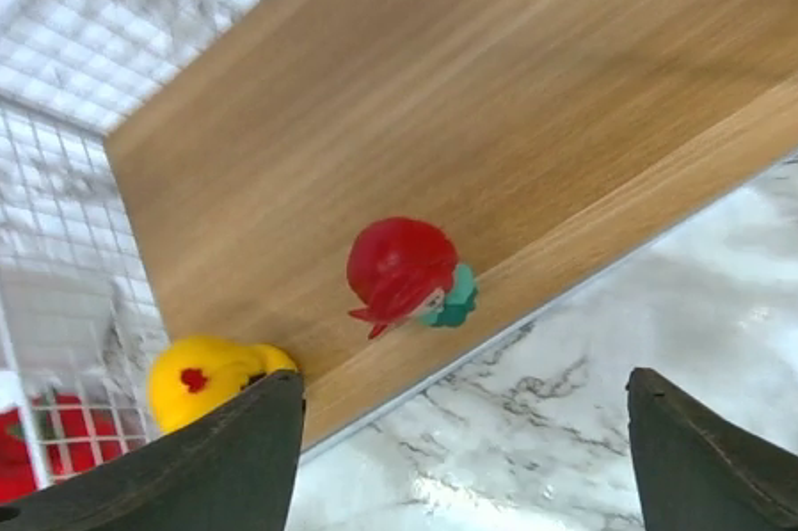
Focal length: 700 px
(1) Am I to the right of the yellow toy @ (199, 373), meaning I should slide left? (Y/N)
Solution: Y
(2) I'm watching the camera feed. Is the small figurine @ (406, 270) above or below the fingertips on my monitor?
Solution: above
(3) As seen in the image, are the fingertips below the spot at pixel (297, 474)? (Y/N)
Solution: N
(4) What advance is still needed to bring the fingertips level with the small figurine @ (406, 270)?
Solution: 63 millimetres
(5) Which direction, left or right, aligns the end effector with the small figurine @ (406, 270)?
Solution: left
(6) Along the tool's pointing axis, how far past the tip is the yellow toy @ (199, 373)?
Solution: 52 millimetres
